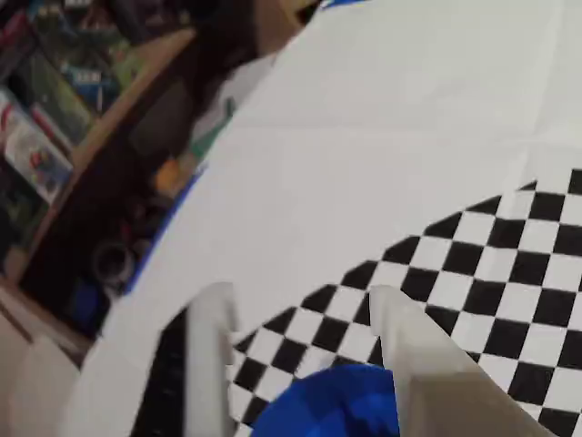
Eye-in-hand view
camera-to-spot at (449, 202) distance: 11.3 in
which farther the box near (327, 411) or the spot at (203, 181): the spot at (203, 181)
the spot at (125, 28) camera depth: 33.1 in
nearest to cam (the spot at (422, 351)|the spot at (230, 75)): the spot at (422, 351)
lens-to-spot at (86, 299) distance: 32.9 in
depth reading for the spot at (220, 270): 13.8 in
